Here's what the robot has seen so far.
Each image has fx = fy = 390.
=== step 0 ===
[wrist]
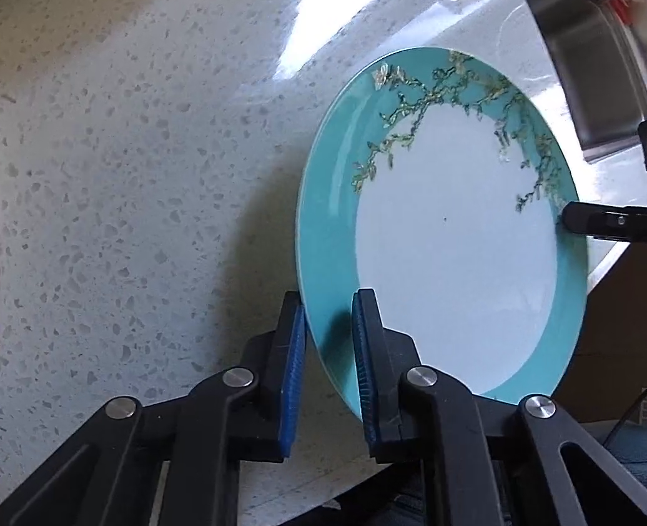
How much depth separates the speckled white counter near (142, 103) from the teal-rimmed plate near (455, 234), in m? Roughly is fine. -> The teal-rimmed plate near (455, 234) is farther from the camera than the speckled white counter near (142, 103) by 0.05 metres.
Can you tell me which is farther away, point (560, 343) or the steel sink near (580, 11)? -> Looking at point (560, 343) and the steel sink near (580, 11), the one further back is the steel sink near (580, 11).
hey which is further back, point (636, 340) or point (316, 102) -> Comparing how far point (636, 340) and point (316, 102) are from the camera, the farther is point (636, 340).
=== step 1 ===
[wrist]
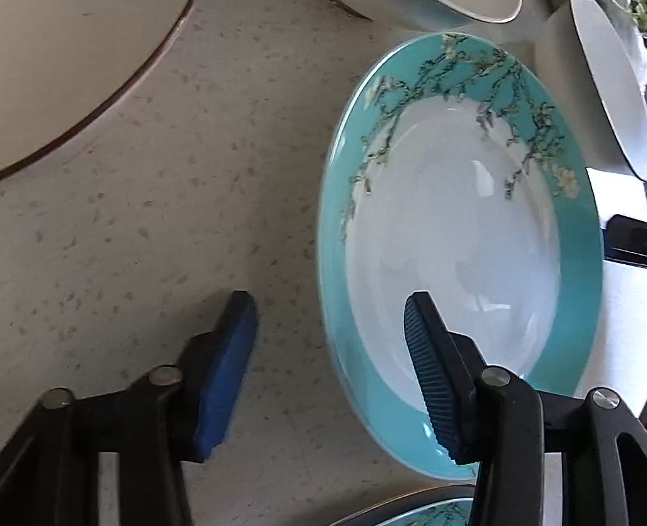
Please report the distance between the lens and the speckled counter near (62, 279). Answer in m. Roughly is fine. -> Seen from the camera, the speckled counter near (62, 279) lies at a depth of 0.10 metres.
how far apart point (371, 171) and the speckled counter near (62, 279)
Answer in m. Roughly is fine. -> From point (371, 171) to the speckled counter near (62, 279) it is 0.11 metres.
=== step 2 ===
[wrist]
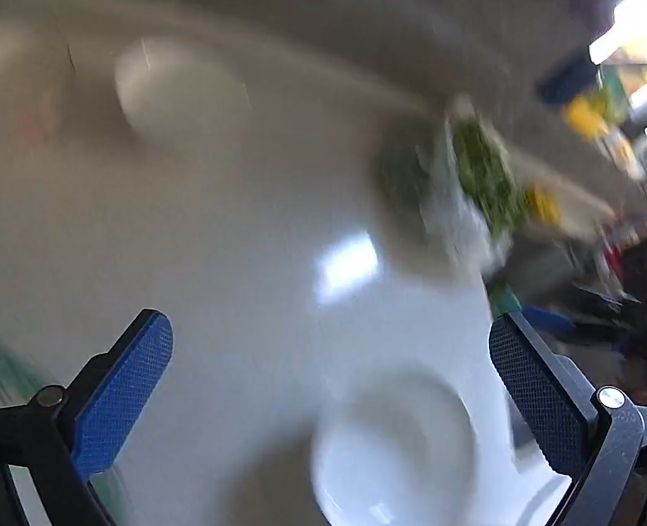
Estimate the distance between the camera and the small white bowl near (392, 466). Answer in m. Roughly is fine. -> The camera's distance to the small white bowl near (392, 466) comes out to 0.30 metres.
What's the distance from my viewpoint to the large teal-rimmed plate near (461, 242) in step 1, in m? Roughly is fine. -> The large teal-rimmed plate near (461, 242) in step 1 sits 0.17 metres from the camera.
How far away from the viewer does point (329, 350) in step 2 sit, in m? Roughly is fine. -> Point (329, 350) in step 2 appears at a camera distance of 0.34 metres.
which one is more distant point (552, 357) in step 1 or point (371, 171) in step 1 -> Of the two, point (552, 357) in step 1 and point (371, 171) in step 1, the farther is point (552, 357) in step 1.
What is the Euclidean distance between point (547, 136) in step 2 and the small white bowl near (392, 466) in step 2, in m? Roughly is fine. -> Point (547, 136) in step 2 and the small white bowl near (392, 466) in step 2 sit about 0.64 metres from each other.
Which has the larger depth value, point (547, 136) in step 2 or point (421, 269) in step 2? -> Between point (547, 136) in step 2 and point (421, 269) in step 2, the one lying at greater depth is point (547, 136) in step 2.
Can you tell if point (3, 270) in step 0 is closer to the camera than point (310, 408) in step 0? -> yes
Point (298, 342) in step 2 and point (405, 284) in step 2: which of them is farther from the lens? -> Of the two, point (298, 342) in step 2 and point (405, 284) in step 2, the farther is point (405, 284) in step 2.
